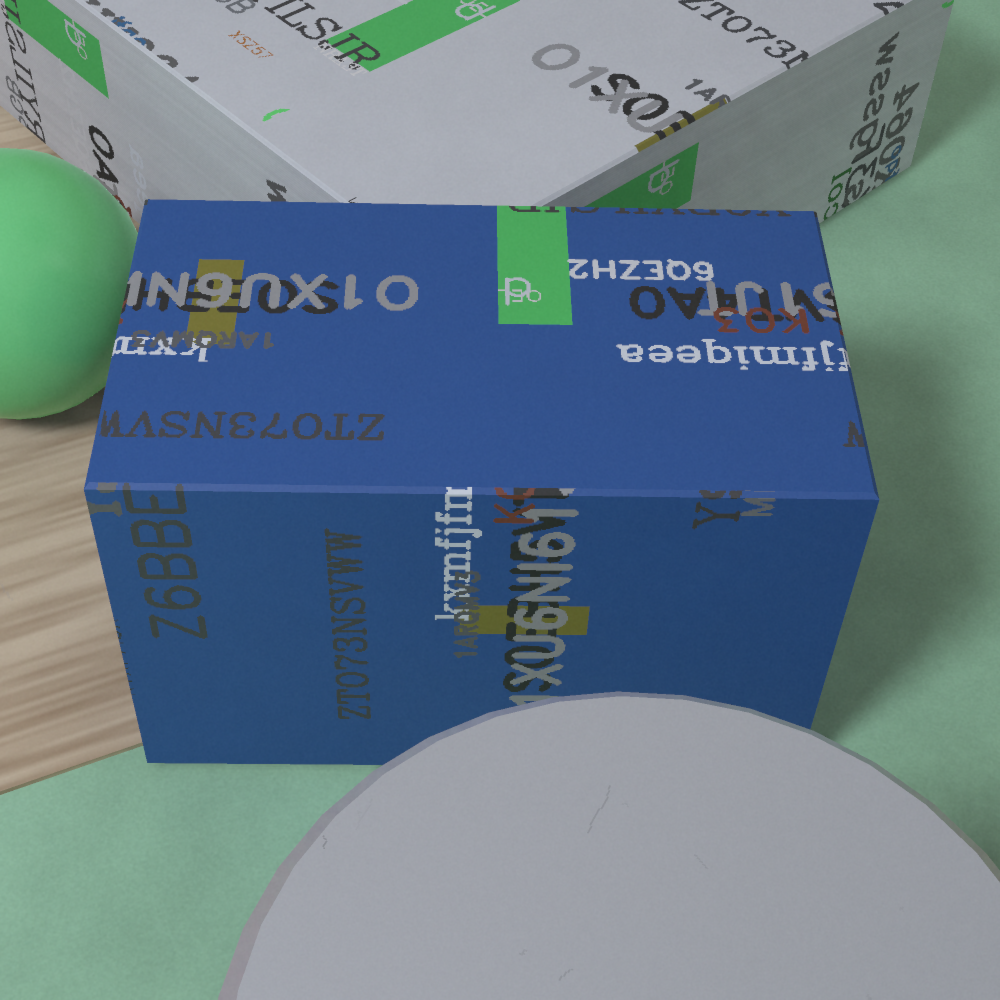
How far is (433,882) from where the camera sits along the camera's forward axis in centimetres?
15.7

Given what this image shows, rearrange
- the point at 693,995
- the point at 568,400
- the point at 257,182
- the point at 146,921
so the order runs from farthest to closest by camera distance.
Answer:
the point at 257,182, the point at 146,921, the point at 568,400, the point at 693,995

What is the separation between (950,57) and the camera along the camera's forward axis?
473mm

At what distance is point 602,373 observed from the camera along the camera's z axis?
0.883ft

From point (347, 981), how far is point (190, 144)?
254 mm

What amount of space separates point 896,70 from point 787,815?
27.9 centimetres

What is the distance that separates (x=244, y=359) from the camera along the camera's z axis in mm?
269

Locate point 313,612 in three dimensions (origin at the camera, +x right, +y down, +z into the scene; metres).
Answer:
(-0.031, 0.018, 0.273)

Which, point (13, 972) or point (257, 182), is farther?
point (257, 182)

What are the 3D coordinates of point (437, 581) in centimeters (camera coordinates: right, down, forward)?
(-1.0, 1.3, 26.7)

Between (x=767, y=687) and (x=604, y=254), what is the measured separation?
8.1 cm

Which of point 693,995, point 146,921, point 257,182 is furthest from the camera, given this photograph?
point 257,182

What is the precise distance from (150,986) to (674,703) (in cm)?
14.5

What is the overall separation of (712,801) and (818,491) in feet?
0.323

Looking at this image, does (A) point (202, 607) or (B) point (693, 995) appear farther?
(A) point (202, 607)

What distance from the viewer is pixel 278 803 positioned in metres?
0.303

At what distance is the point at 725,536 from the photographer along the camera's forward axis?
26.0 cm

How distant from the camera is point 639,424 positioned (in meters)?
0.262

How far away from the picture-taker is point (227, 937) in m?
0.285

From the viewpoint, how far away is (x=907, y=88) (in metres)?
0.408

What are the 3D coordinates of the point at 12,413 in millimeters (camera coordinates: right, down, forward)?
(-101, -18, 345)

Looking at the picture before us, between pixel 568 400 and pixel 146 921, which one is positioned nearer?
pixel 568 400

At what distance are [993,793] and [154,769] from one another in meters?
0.156
